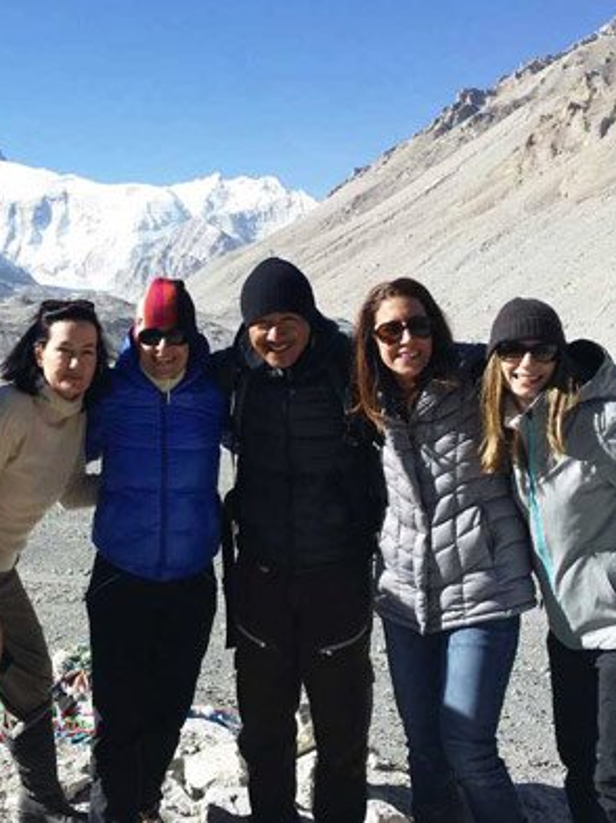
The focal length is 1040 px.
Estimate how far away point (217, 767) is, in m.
4.574
